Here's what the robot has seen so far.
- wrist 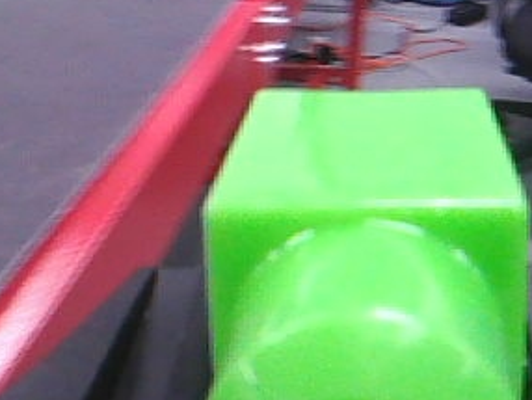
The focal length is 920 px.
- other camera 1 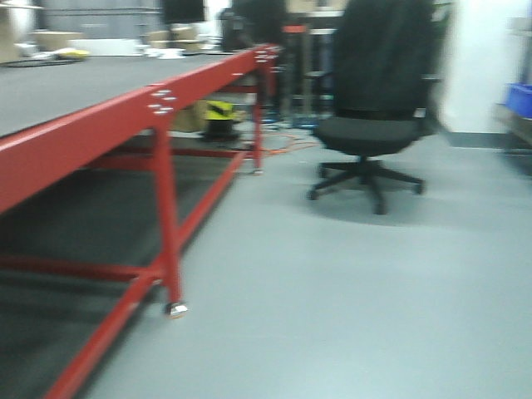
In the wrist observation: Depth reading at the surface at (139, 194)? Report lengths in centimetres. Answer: Approximately 73.6 cm.
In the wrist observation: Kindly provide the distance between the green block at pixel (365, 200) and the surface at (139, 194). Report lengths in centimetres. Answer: Approximately 65.2 cm.
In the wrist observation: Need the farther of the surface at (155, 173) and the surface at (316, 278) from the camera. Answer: The surface at (155, 173).
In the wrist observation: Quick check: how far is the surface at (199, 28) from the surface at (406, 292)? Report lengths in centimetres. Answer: Approximately 94.7 cm.
